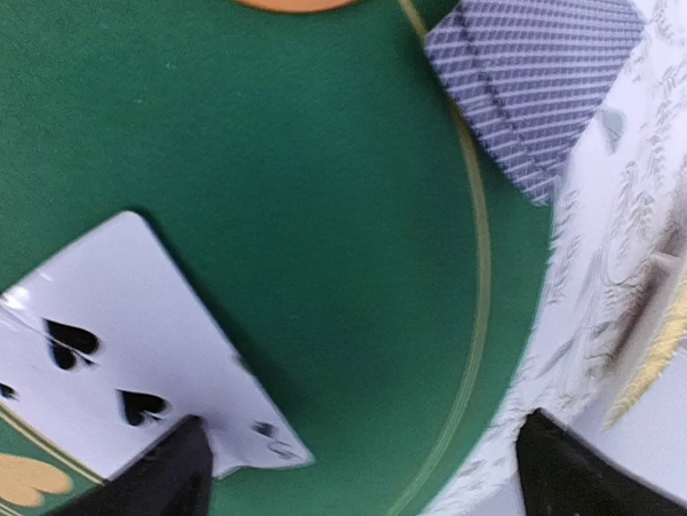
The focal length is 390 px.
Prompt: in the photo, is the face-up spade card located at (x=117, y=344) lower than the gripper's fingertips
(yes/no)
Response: no

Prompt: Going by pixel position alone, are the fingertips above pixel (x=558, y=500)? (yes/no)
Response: yes

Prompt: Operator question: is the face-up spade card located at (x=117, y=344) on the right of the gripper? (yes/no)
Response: no

